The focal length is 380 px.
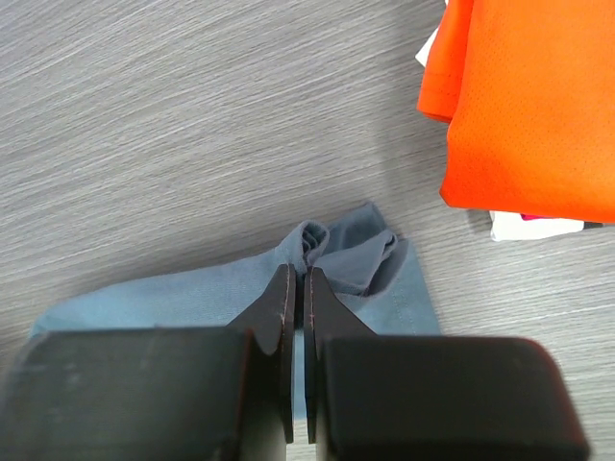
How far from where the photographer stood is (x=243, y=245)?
27.5 cm

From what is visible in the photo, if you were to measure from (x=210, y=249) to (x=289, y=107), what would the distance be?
118 millimetres

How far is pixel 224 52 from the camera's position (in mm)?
270

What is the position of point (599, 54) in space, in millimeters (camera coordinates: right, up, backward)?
(105, 63, -135)

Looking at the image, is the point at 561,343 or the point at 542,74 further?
the point at 561,343

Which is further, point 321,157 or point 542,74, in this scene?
point 321,157

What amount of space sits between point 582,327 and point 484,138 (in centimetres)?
15.8

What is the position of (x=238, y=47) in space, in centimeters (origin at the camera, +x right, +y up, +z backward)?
(-5.0, 13.0, -26.7)

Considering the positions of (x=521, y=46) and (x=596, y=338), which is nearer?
(x=521, y=46)

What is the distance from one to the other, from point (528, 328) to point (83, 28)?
39.3 cm

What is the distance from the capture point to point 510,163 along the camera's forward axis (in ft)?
0.449

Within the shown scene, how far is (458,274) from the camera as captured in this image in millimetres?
238

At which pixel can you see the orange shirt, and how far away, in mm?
[519, 96], 135 mm

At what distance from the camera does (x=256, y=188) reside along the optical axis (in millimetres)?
270

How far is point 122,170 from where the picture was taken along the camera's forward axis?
29.8cm

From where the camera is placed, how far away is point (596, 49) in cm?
13.5

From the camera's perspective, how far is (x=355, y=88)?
0.248m

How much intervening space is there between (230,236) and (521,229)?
0.617ft
